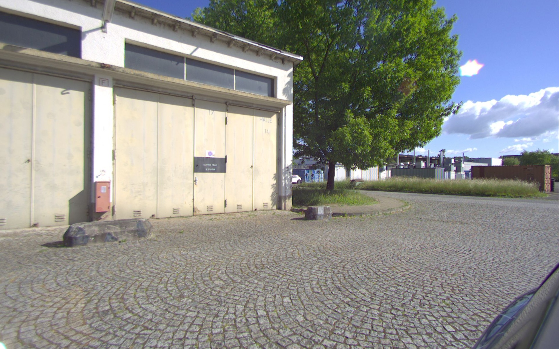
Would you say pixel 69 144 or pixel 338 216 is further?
pixel 338 216

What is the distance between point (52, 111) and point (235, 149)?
4.96 meters

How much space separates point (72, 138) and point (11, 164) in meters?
1.29

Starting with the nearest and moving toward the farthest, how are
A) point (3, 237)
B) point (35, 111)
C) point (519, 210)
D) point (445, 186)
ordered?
point (3, 237), point (35, 111), point (519, 210), point (445, 186)

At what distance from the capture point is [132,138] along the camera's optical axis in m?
8.00

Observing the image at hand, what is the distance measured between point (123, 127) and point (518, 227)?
11213 mm

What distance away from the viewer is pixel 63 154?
7.12 meters

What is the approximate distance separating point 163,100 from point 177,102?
0.39 m

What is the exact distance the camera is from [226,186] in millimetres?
9666

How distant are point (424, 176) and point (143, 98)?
118 ft

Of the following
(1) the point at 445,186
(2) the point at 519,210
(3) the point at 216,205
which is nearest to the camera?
(3) the point at 216,205

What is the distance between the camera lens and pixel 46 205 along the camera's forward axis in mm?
6930

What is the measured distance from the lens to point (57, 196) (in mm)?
7049

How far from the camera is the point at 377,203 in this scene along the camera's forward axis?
547 inches

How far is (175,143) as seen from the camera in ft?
28.4

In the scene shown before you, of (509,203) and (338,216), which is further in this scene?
(509,203)

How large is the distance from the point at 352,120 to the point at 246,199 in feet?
16.7

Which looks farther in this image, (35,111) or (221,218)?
(221,218)

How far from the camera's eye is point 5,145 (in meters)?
6.49

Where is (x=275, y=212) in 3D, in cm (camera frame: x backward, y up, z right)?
(-1000, -139, 0)

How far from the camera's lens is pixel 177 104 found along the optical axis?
8.70m

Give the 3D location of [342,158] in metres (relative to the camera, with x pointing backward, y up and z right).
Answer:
(-12.08, 0.53, 2.77)

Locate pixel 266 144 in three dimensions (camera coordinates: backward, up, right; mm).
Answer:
(-10576, 934, -343)
